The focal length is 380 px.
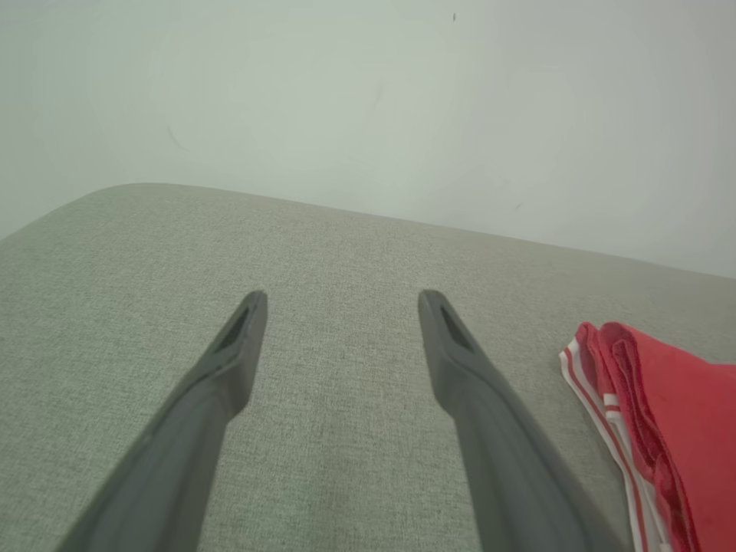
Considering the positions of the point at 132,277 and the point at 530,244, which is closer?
the point at 132,277

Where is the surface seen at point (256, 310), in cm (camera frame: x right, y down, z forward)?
(-3.0, 0.9, 9.8)

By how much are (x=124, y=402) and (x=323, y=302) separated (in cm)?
14.6

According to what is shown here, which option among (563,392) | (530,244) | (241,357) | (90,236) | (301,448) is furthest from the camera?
(530,244)

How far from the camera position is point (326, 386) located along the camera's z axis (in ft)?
0.72

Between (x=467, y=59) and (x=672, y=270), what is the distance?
0.40 metres

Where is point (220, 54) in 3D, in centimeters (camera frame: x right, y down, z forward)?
(-21.6, -32.7, 53.3)

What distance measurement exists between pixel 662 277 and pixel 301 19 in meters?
0.58

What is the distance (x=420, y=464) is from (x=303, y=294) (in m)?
0.15

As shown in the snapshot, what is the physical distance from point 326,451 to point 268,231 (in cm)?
24.1

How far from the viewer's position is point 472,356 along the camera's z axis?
0.267 ft

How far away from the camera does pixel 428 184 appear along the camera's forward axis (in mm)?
638

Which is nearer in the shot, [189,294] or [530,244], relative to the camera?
[189,294]

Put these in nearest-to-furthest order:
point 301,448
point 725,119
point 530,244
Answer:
point 301,448 → point 530,244 → point 725,119

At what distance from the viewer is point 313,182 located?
2.071 ft

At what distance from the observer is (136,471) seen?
0.180ft

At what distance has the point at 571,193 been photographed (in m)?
0.65

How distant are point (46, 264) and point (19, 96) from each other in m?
0.49

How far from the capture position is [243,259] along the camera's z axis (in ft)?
1.04

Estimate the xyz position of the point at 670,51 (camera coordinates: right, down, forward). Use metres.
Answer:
(0.429, -0.319, 0.548)

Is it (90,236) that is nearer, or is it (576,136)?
(90,236)

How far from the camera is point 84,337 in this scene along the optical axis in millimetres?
220

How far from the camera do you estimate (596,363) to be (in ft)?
0.80
